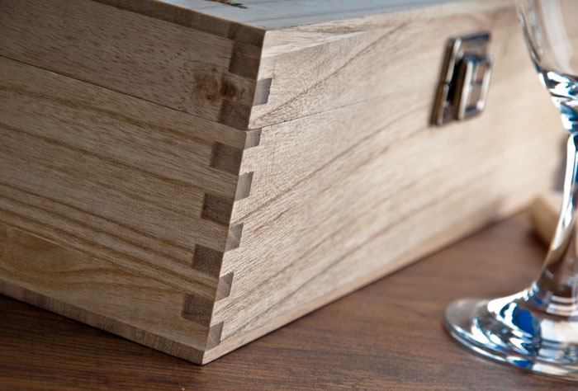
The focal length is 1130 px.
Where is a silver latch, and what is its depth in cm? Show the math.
Location: (463, 78)
Edge pixels: (449, 121), (477, 33)
Apparent span = √((477 − 449)² + (121 − 33)²) = 92 px
Physical span ≈ 3.6 cm
Distance = focal length × physical span / apparent span = 1130 × 3.6 / 92 = 44.2 cm
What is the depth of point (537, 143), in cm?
53.3
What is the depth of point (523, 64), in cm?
49.4
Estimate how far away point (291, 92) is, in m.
0.346
